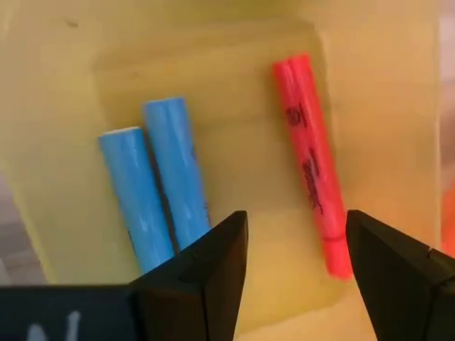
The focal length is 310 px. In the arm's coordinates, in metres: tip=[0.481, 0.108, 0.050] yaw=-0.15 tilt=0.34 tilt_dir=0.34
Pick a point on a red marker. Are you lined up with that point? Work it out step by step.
Red marker: pixel (312, 175)
Going straight down, the gripper lands at: (262, 193)
Offset right in the picture ≈ 0.022 m
Offset up in the picture ≈ 0.010 m
Picture right, in the arm's axes = (cos(yaw), sin(yaw)) = (cos(-0.15), sin(-0.15)) = (0.989, -0.149)
Picture up, in the arm's axes = (-sin(yaw), cos(yaw)) = (0.149, 0.989)
Move = offset right × picture right + offset up × picture up = 0.022 × (0.989, -0.149) + 0.010 × (0.149, 0.989) = (0.023, 0.007) m
Goal = tip + move = (0.481, 0.108) + (0.023, 0.007) = (0.504, 0.115) m
Distance to move = √(0.023² + 0.007²) = 0.024 m
Lined up (within 0.02 m)? 0.024 ≥ 0.02, so no
